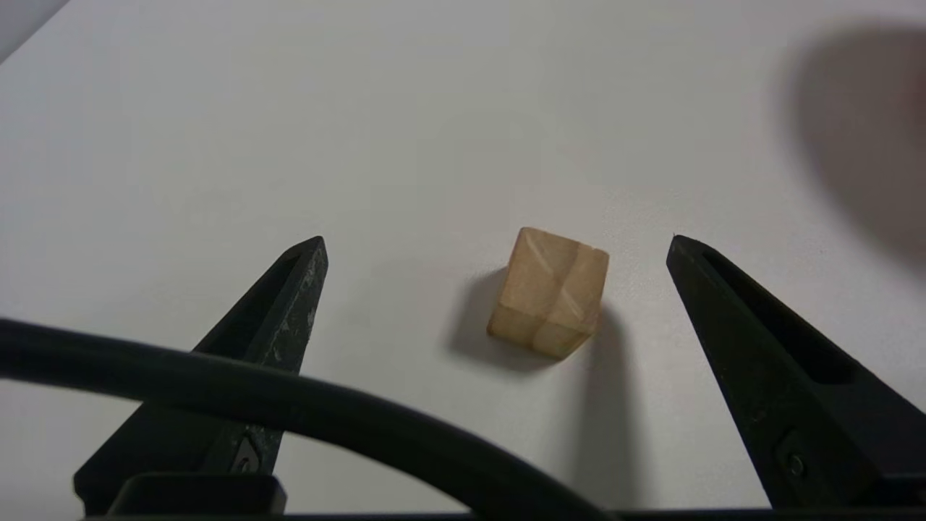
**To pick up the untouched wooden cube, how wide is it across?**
2.5 cm

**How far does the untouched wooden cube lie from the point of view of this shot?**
11.9 cm

